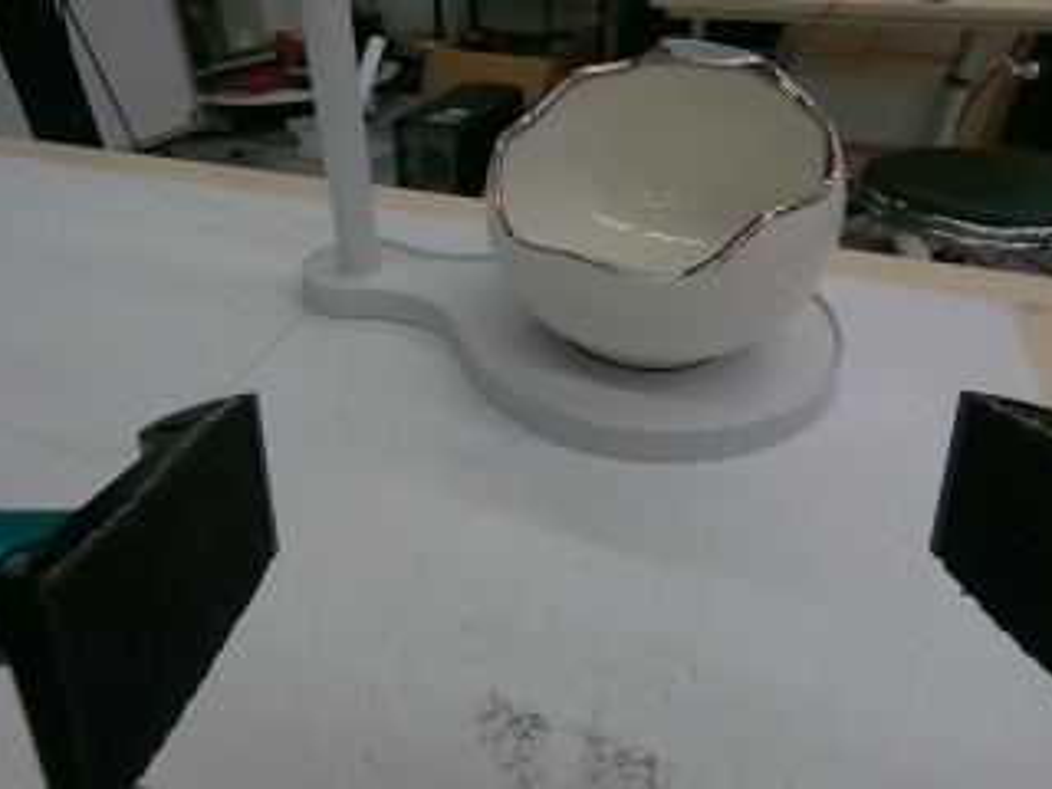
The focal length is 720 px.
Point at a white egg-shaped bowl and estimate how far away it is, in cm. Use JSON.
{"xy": [669, 172], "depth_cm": 31.0}
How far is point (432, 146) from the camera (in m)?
1.61
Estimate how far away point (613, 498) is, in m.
0.25
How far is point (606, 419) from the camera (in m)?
0.26
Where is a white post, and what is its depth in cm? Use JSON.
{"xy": [323, 54], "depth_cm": 29.0}
